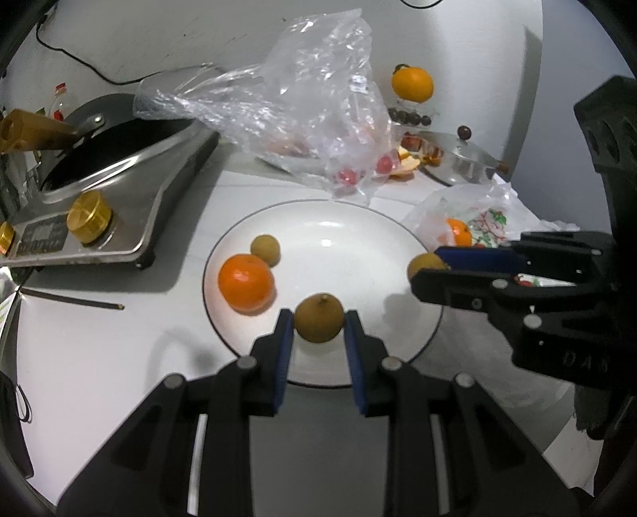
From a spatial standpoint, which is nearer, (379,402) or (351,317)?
(379,402)

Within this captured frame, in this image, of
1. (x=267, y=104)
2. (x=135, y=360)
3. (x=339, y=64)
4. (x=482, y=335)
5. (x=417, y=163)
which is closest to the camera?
(x=135, y=360)

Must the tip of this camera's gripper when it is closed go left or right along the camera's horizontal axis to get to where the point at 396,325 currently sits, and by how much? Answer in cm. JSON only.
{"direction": "right", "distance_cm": 5.7}

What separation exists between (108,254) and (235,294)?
10.2 cm

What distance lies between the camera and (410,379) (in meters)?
0.067

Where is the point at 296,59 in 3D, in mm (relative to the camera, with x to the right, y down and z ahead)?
(-23, -219, 203)

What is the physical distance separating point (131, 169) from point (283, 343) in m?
0.235

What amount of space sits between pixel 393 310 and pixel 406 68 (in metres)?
0.520

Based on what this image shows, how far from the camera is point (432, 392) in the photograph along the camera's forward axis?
65 mm

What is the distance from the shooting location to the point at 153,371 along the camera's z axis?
0.425 ft

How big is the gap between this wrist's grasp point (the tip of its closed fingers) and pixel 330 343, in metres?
0.034

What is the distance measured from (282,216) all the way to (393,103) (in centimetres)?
52.6

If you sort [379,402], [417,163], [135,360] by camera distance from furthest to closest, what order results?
[417,163], [135,360], [379,402]

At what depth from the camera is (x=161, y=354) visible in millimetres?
140

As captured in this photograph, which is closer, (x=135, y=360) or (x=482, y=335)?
(x=135, y=360)

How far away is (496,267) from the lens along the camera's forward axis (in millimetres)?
111

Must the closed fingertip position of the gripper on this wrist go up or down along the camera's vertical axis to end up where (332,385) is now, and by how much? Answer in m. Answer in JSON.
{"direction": "down", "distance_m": 0.029}

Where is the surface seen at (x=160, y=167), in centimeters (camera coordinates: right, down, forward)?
(-14.9, -8.4, 18.5)

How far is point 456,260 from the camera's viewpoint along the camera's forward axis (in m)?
0.128

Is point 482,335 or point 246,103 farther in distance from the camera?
point 246,103

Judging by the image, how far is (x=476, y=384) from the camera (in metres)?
0.059

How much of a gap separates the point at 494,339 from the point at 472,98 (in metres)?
0.754

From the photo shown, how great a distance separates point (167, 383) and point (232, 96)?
1.300ft

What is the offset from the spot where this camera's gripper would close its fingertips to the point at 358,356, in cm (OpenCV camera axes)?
(1.6, 0.3, -4.5)

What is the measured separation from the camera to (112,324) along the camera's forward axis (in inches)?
5.84

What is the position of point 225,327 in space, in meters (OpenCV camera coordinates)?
(-0.056, 0.043, 0.137)

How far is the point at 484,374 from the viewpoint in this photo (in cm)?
13.7
